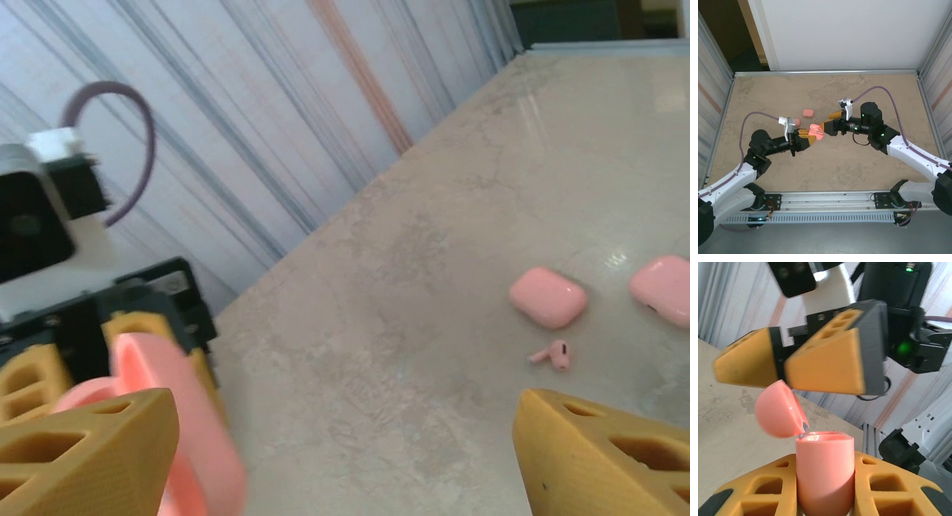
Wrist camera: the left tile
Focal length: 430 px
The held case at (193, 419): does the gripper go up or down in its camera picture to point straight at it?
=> Down, as the camera sees it.
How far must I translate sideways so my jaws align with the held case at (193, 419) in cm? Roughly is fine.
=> 4 cm to the left or so.
